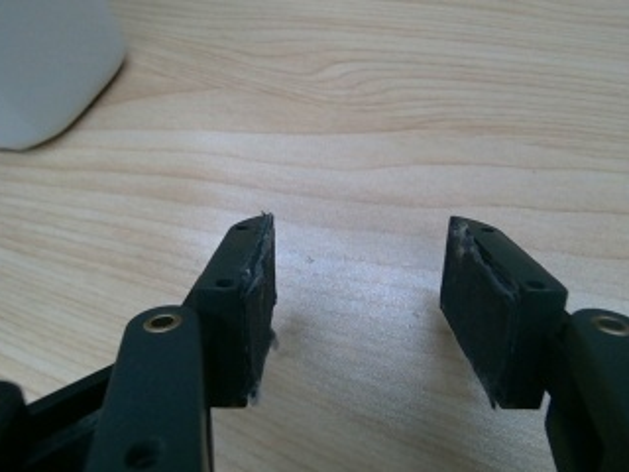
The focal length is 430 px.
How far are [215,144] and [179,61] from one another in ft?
0.172

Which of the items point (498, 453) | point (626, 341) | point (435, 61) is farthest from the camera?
point (435, 61)

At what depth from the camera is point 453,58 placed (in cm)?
16.5

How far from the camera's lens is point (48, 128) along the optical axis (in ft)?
0.502

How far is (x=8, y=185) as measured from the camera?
152mm

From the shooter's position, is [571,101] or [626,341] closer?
[626,341]

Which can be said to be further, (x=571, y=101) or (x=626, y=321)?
(x=571, y=101)

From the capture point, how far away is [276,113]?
0.157m

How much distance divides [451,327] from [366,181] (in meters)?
0.052

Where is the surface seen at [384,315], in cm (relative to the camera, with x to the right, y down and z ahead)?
(1.9, 2.1, 11.4)

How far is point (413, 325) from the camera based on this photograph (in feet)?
0.367

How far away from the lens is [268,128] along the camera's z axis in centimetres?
15.4

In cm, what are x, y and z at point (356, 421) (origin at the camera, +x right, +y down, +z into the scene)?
(1.0, 4.4, 10.1)

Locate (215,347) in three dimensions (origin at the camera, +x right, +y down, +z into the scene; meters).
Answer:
(-0.017, 0.019, 0.075)

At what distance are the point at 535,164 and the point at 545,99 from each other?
3.1cm

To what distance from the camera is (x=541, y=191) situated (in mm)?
129

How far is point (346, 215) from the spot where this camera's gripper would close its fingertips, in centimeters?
2.3

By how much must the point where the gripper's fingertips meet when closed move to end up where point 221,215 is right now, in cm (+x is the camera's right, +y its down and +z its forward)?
(-4.1, -1.3, 2.4)

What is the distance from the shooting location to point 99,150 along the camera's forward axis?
15.7cm

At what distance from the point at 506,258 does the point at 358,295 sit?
4.8cm

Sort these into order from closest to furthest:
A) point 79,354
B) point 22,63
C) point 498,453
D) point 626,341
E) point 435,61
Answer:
1. point 626,341
2. point 498,453
3. point 79,354
4. point 22,63
5. point 435,61

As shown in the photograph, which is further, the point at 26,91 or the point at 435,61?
the point at 435,61

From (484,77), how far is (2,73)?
0.162m

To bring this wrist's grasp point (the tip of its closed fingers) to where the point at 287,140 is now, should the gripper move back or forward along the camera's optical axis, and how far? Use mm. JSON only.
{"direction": "forward", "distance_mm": 38}

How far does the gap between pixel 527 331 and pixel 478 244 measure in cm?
2.0

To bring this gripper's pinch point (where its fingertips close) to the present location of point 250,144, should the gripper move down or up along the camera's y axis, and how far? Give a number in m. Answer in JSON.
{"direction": "up", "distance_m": 0.039}

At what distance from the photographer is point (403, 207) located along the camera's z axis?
0.429 feet
